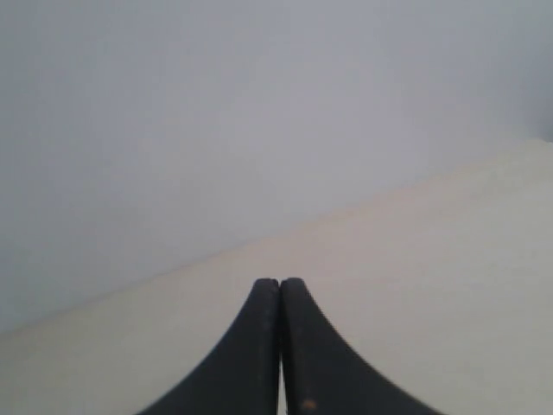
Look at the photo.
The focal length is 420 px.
depth of the surface at column 117, row 372 = 21.9 inches
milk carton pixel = No milk carton in view
pixel of the wall = column 216, row 112
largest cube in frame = No
